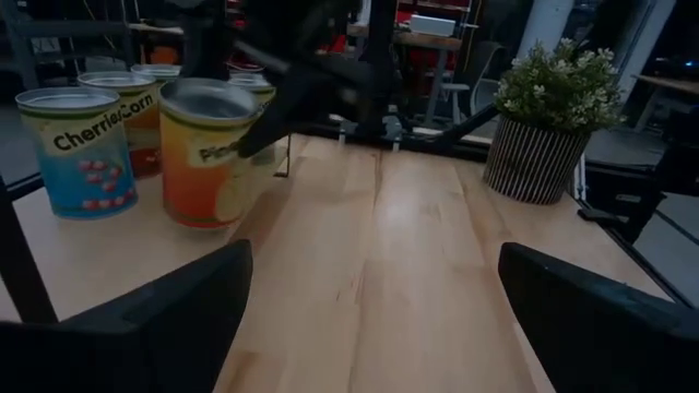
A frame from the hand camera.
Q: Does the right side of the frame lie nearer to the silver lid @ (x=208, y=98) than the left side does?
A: no
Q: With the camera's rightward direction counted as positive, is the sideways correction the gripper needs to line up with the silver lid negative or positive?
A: negative
